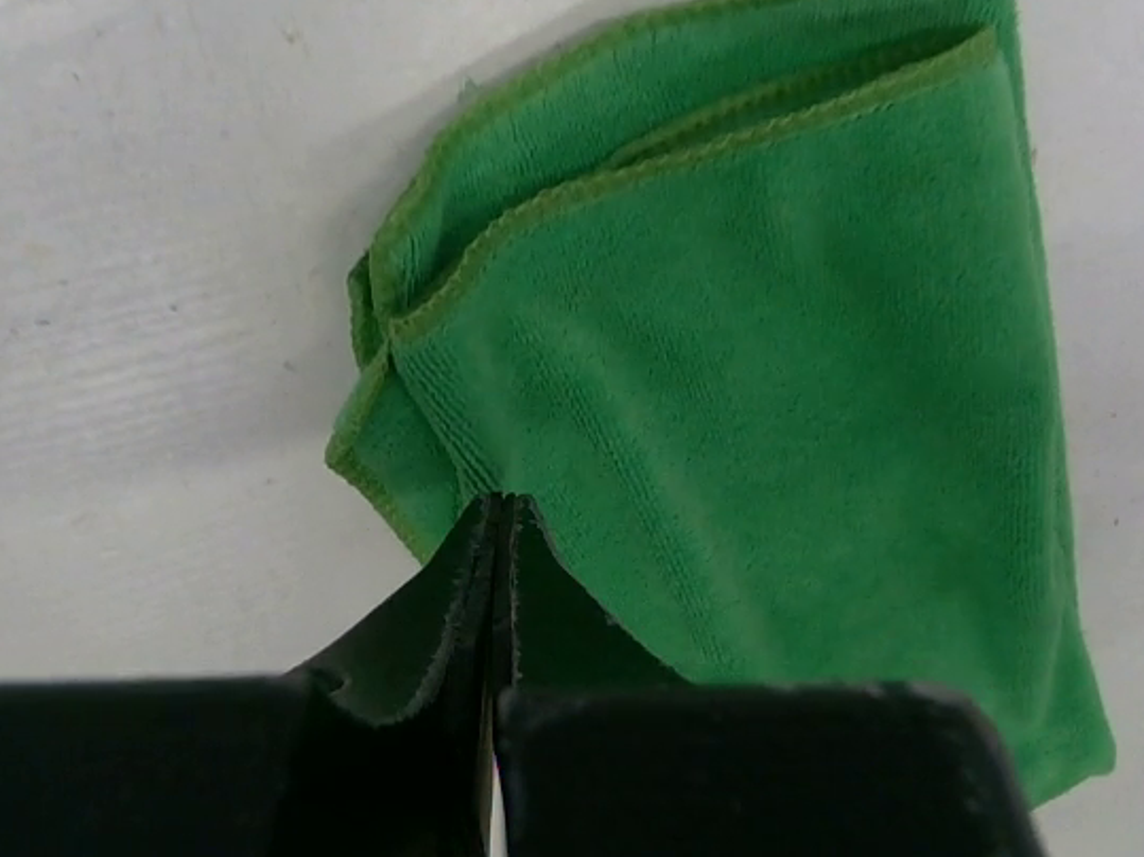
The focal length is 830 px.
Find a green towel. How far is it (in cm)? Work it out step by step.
Position in the image: (705, 289)
Endpoints: (338, 424), (1051, 330)
Size in pixels = √((1051 - 338)² + (424 - 330)²) = 719 px
True size ≈ 15.4 cm
Depth = focal length × true size / size in pixels = 830 × 15.4 / 719 = 17.8 cm
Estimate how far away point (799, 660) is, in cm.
22.8
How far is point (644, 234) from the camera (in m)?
0.163
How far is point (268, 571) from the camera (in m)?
0.188
